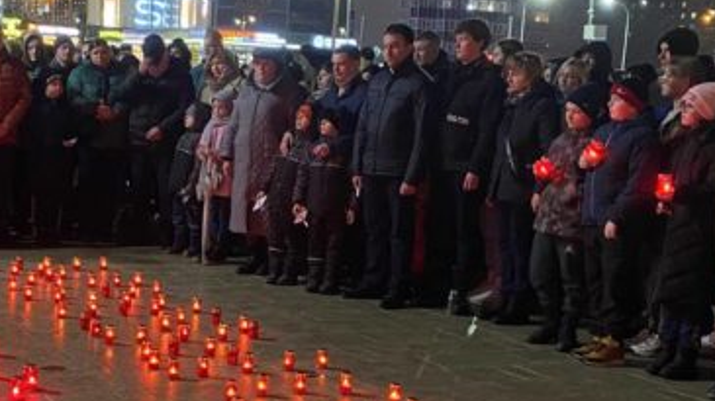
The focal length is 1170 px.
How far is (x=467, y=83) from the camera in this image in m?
9.21

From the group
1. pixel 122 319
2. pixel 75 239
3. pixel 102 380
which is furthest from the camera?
pixel 75 239

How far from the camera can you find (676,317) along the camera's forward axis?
24.5 ft

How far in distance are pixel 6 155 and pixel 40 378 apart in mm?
5459

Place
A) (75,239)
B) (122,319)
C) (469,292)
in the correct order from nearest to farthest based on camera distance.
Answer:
(122,319) < (469,292) < (75,239)

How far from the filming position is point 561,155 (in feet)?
26.8

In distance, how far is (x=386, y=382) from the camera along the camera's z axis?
266 inches

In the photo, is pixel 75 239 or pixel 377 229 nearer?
pixel 377 229

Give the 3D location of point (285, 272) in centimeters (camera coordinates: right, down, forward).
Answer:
(-63, 63, 1006)

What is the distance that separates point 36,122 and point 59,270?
93.4 inches

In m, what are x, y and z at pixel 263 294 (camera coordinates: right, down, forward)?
(-0.76, 0.76, 9.44)

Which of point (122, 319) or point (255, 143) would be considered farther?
point (255, 143)

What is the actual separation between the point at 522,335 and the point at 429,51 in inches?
95.2

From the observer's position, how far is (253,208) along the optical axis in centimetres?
1029

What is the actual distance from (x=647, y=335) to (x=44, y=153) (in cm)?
620

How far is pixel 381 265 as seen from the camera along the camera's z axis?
968 cm

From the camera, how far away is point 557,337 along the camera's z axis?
27.2 feet

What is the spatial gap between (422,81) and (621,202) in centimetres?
224

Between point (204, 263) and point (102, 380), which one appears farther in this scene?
point (204, 263)

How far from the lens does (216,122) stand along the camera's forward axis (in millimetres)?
10566

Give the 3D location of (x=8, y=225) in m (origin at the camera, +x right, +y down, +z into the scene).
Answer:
(-3.55, 0.25, 11.60)

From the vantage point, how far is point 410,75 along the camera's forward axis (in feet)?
30.6

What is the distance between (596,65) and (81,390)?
16.4 feet
